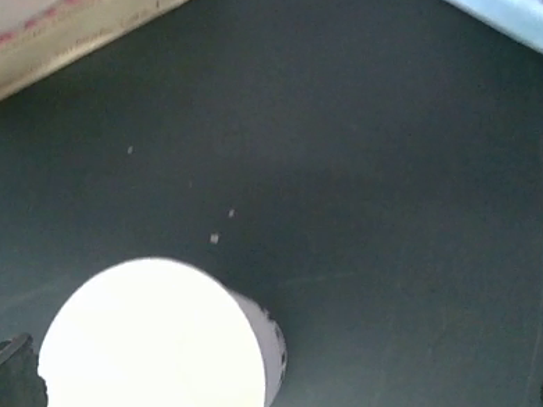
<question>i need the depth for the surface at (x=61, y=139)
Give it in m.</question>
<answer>0.350 m</answer>
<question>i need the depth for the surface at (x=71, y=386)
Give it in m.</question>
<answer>0.210 m</answer>
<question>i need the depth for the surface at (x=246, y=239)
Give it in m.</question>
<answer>0.311 m</answer>
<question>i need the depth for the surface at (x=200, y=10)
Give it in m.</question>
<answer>0.345 m</answer>
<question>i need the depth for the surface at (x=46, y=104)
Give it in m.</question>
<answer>0.358 m</answer>
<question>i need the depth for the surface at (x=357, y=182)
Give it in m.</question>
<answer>0.302 m</answer>
